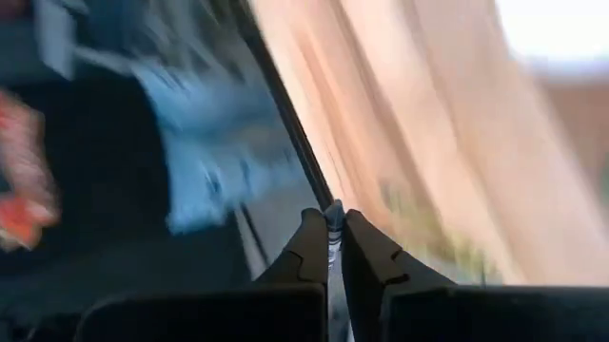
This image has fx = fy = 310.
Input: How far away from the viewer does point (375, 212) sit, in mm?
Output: Approx. 274 millimetres.
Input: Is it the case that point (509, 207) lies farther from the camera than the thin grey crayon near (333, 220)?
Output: Yes.
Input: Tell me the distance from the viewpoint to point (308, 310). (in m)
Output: Approx. 0.034 metres.
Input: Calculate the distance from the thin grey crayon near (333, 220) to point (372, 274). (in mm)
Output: Approx. 31 millimetres.
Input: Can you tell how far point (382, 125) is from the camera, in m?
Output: Approx. 0.250 metres.
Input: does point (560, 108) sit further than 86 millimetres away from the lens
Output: Yes.
